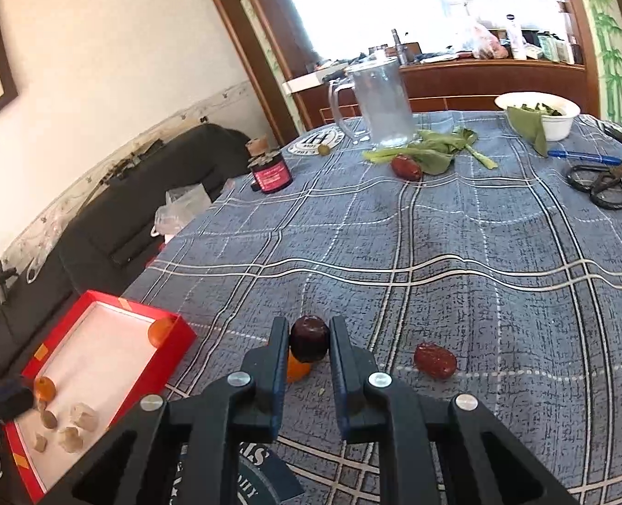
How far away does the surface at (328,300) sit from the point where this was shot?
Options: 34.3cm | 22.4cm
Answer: 22.4cm
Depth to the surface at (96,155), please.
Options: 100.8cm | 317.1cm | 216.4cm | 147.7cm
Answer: 100.8cm
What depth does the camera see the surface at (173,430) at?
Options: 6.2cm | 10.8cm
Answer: 6.2cm
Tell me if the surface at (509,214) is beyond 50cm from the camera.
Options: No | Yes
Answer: No
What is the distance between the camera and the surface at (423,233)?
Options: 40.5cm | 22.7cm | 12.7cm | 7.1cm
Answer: 22.7cm
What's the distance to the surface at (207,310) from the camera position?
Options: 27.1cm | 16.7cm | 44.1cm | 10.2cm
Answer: 27.1cm
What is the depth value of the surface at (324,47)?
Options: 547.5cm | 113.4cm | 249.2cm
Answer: 113.4cm
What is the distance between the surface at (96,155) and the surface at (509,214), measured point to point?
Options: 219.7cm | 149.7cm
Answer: 149.7cm
